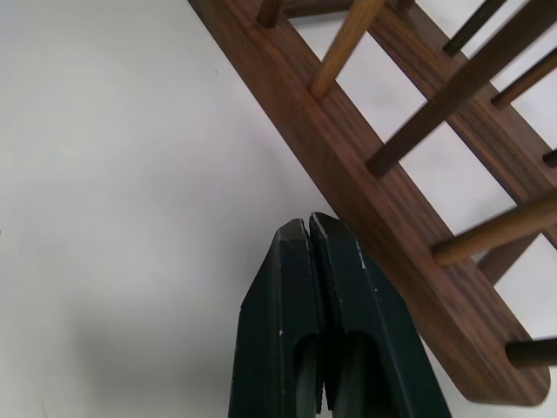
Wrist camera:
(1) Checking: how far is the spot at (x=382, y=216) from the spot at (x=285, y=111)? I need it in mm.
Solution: 53 mm
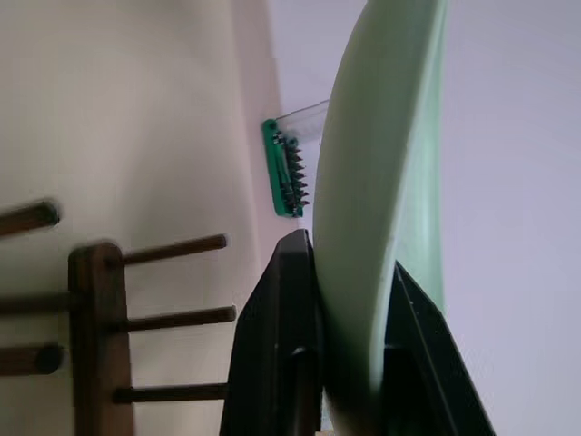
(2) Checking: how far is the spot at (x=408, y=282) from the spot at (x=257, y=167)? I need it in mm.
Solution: 460 mm
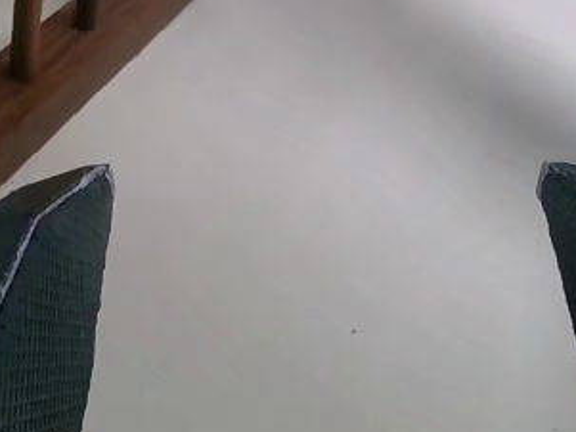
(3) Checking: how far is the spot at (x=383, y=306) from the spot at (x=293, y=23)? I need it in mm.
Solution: 157 mm
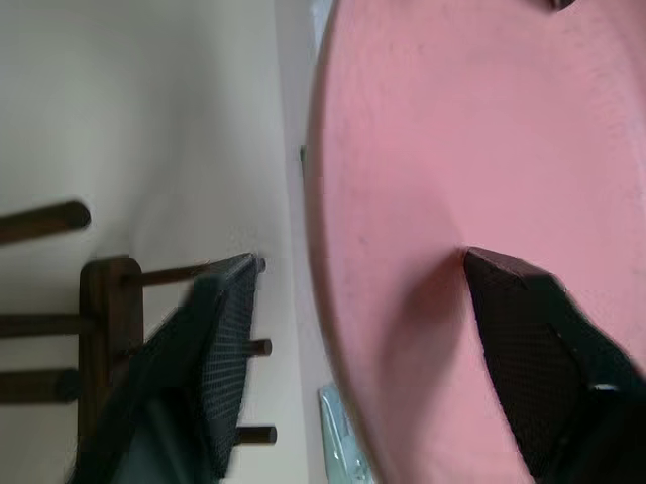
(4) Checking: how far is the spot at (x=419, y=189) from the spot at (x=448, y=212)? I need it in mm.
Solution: 12 mm
